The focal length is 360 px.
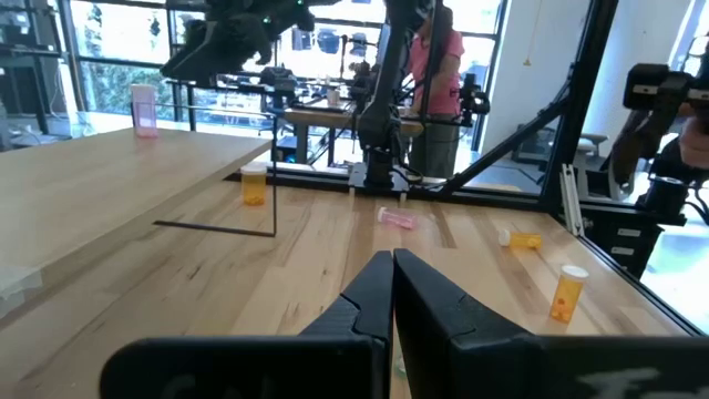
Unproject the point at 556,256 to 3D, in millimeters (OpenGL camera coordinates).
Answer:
(313, -85, -564)

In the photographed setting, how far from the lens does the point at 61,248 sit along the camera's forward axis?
18.1 centimetres

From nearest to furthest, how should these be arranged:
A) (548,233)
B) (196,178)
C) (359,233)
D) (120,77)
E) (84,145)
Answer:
(196,178), (84,145), (359,233), (548,233), (120,77)

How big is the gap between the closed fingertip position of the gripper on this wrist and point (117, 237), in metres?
0.180

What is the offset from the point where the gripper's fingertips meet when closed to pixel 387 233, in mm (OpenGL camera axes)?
(37, -30, -479)

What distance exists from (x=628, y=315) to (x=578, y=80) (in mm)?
435

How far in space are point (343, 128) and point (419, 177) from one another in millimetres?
1275

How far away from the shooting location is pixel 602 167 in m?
2.148

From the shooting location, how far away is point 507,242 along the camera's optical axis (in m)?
0.581

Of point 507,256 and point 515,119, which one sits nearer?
point 507,256

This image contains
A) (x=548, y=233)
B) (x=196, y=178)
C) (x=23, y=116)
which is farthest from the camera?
(x=23, y=116)

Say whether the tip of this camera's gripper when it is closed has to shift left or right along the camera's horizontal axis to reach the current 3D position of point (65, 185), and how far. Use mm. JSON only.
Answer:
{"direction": "left", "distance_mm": 225}

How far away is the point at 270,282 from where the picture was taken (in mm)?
430

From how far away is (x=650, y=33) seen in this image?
126.61 inches

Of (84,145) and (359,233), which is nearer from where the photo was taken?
(84,145)

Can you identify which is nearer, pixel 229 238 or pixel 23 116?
pixel 229 238

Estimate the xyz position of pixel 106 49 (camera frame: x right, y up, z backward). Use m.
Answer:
(-2.648, 1.618, -3.741)

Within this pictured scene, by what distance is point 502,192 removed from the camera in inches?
31.36

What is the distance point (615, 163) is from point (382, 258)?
248.0cm

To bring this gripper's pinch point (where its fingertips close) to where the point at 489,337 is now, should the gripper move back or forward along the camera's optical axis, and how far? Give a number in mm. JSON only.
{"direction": "back", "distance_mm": 53}

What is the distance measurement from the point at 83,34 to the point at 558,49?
484.9 centimetres

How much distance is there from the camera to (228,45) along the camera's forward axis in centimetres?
41.1

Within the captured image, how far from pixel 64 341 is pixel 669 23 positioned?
14.834 feet

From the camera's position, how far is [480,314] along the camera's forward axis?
6.5cm

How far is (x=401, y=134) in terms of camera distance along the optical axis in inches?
29.54

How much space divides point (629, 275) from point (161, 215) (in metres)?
0.606

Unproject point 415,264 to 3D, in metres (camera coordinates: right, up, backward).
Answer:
(0.015, -0.016, -0.091)
